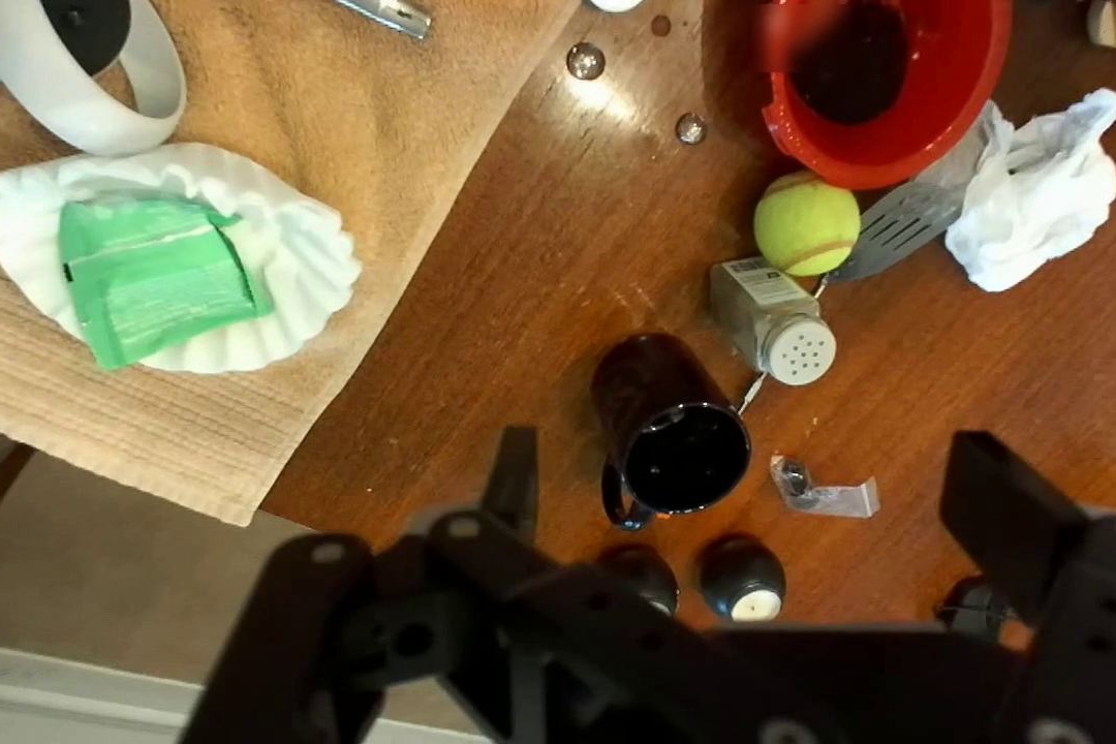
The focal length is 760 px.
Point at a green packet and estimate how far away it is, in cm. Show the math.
Pixel: (160, 284)
Edge pixels: (70, 294), (227, 237)
Span in the image = sqrt((227 - 70)^2 + (294 - 237)^2) = 167 px
Physical span: about 8.4 cm
Depth = focal length * physical span / span in the image = 760 * 8.4 / 167 = 38.2 cm
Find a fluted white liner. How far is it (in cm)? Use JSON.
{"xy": [308, 255], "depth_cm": 42.4}
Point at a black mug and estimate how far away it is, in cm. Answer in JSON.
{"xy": [651, 389], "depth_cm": 46.3}
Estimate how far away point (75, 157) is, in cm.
33.6
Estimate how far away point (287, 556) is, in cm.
10.6
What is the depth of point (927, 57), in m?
0.457
